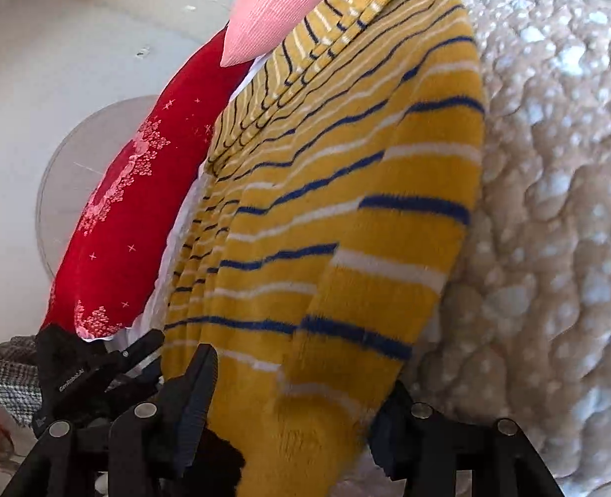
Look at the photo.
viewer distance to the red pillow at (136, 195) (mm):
646
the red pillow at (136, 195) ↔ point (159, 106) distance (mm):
292
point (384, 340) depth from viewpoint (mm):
82
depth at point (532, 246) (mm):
64
